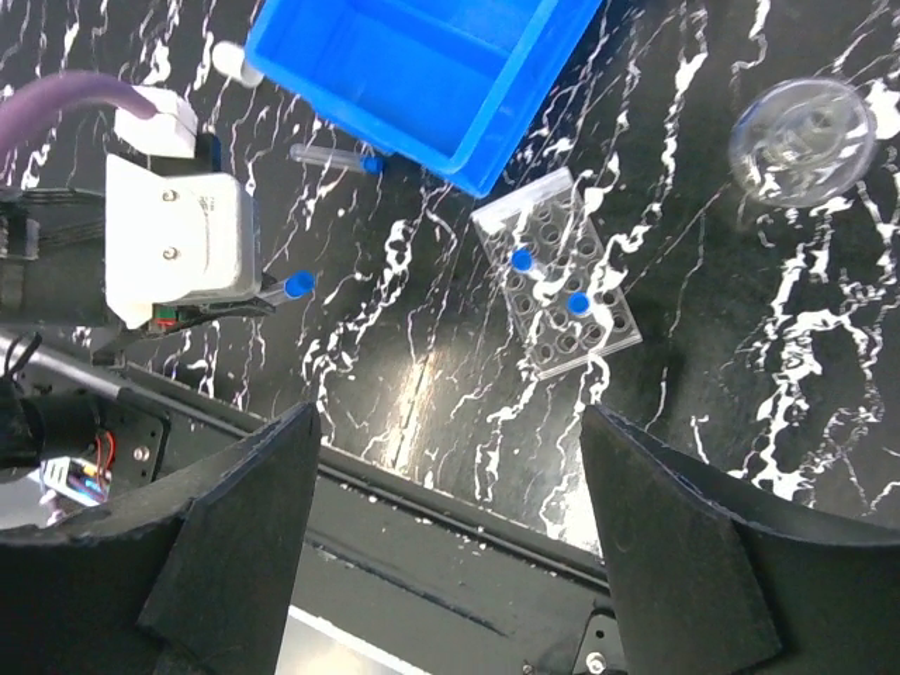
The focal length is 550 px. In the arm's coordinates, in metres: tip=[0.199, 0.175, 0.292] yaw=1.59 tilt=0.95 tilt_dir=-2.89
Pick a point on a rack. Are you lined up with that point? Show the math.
Rack: pixel (557, 274)
Where the gripper would land if lowered straight down: (571, 383)
Gap right in the picture ≈ -0.008 m
Gap up in the picture ≈ 0.082 m
Picture right, in the arm's axes = (cos(yaw), sin(yaw)) = (cos(1.59), sin(1.59)) = (-0.019, 1.000)
Picture up, in the arm's axes = (-sin(yaw), cos(yaw)) = (-1.000, -0.019)
Move = gap right × picture right + gap up × picture up = -0.008 × (-0.019, 1.000) + 0.082 × (-1.000, -0.019) = (-0.082, -0.010) m
New position = tip + move = (0.199, 0.175) + (-0.082, -0.010) = (0.117, 0.165) m
Length of the move = √((-0.082)² + (-0.010)²) = 0.083 m
Lined up (within 0.02 m)? 0.083 ≥ 0.02, so no
